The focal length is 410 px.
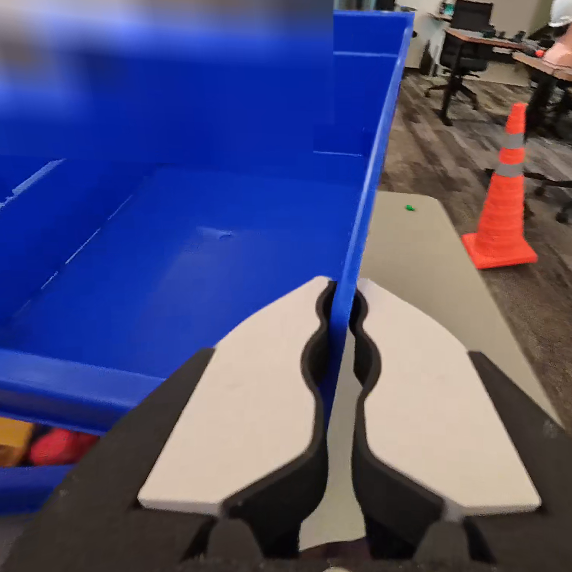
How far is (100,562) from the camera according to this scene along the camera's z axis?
5.8cm

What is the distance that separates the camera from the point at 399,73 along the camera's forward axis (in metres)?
0.222

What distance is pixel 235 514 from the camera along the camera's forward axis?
63 mm

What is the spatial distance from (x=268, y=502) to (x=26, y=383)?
0.114 metres

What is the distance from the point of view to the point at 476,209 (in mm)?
2470

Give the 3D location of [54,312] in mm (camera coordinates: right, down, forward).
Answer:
(-127, 17, 257)

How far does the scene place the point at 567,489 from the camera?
0.057m

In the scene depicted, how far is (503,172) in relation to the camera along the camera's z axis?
1727mm

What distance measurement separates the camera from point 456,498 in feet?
0.192

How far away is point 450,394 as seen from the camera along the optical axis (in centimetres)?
7.7

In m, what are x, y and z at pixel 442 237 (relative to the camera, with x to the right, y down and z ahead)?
(0.261, -0.076, 0.633)

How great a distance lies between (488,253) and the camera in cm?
191.1

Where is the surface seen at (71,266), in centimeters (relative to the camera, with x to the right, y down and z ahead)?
(-13.0, -1.0, 28.4)
